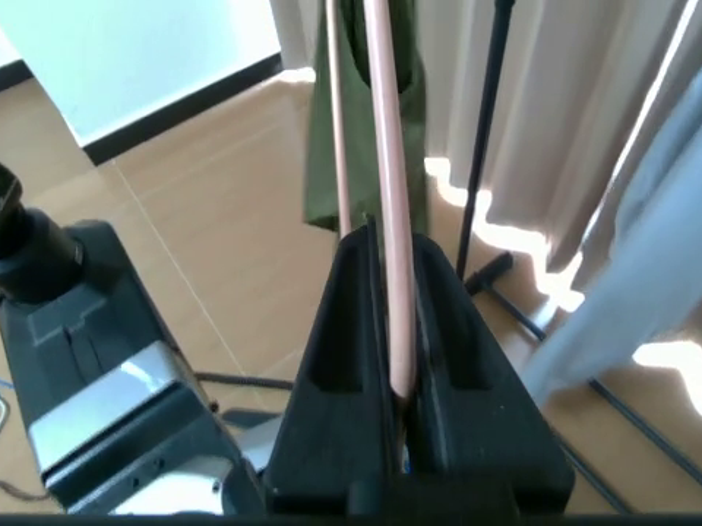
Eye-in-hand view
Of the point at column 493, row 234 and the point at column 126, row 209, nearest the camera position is the point at column 493, row 234.
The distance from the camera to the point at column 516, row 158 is 94.5 cm.
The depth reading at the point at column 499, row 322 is 110.8 cm.
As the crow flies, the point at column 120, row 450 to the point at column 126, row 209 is 134.4 cm.
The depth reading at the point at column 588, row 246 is 99.6 cm.
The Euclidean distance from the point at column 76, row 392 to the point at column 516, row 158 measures 83.9 cm.
